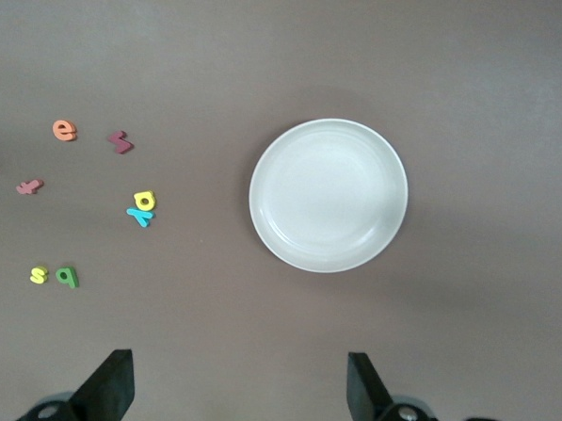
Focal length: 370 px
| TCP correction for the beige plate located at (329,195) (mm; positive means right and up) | 94, 65 |
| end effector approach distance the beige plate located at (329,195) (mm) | 324 |
